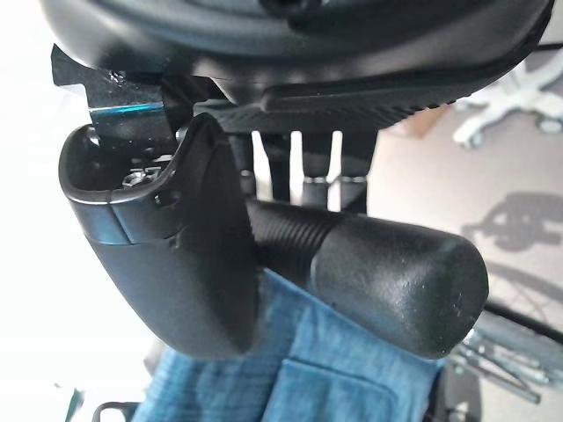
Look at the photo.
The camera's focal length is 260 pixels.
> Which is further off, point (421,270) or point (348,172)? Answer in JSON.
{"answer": "point (348,172)"}
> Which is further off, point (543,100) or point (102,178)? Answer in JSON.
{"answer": "point (543,100)"}
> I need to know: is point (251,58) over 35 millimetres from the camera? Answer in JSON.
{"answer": true}
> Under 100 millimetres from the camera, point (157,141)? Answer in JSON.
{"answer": true}
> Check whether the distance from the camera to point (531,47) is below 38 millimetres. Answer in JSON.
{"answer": false}
